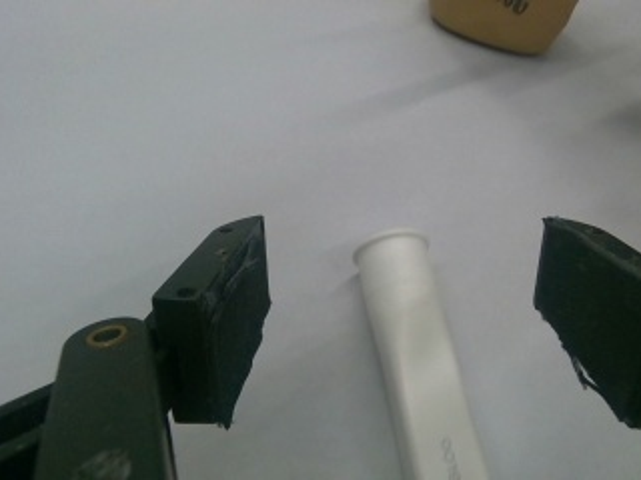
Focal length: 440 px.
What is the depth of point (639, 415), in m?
0.073
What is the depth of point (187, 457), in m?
0.122
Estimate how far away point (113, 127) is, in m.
0.185
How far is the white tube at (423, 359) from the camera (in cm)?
12.8
